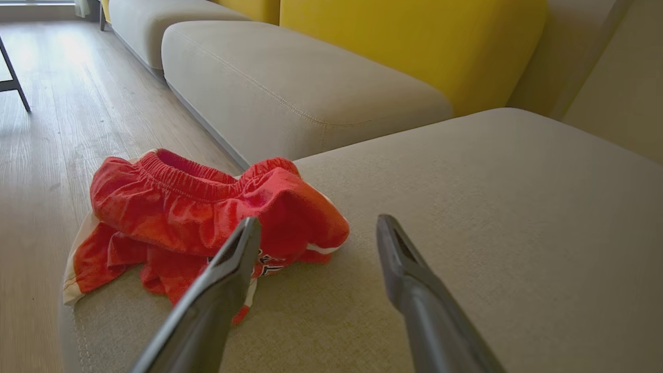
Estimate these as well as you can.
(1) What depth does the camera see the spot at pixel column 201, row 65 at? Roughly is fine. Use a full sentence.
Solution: The camera is separated from the spot at pixel column 201, row 65 by 896 mm.
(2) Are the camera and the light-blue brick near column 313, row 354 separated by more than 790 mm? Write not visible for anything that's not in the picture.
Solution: not visible
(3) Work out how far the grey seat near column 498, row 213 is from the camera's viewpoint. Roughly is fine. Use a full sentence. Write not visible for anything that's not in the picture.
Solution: Seen from the camera, the grey seat near column 498, row 213 lies at a depth of 334 mm.
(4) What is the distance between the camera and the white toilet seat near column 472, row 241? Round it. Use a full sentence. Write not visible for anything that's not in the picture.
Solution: not visible
